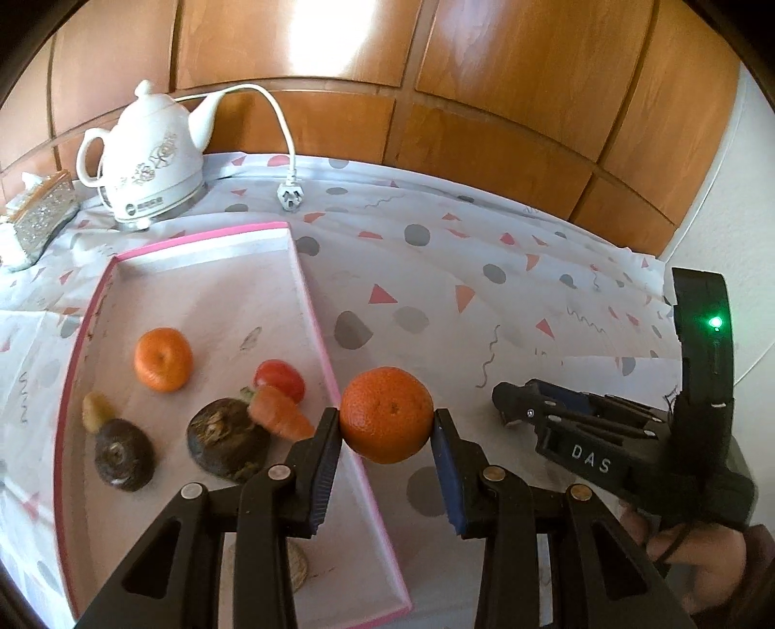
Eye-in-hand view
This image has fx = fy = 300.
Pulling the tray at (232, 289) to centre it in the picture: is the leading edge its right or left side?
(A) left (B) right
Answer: B
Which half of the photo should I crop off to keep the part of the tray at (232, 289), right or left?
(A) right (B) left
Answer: A
